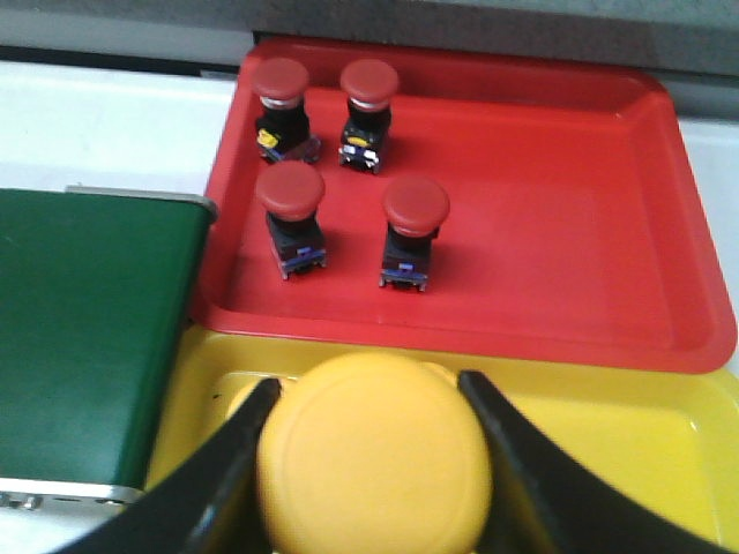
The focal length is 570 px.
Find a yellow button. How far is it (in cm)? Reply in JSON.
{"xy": [373, 461], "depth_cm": 8.3}
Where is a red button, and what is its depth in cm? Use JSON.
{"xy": [291, 187], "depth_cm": 31.3}
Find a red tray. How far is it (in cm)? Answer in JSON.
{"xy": [575, 256], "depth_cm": 39.0}
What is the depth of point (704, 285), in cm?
34.7
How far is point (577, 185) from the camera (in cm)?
42.6
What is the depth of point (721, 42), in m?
0.403
